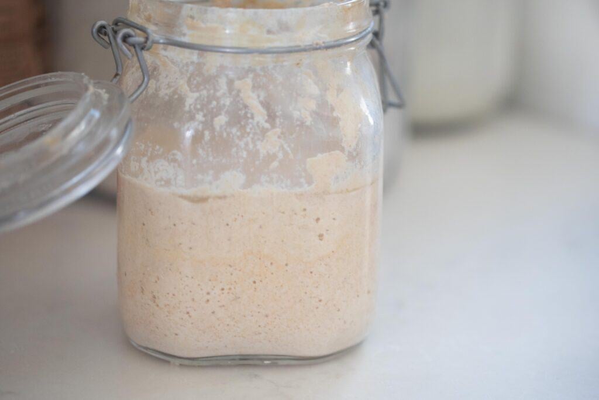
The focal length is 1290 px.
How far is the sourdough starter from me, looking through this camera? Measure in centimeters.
approx. 49.2 cm
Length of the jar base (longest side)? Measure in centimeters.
approx. 9.1 cm
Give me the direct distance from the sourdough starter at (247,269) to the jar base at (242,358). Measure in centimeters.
approx. 4.3 cm
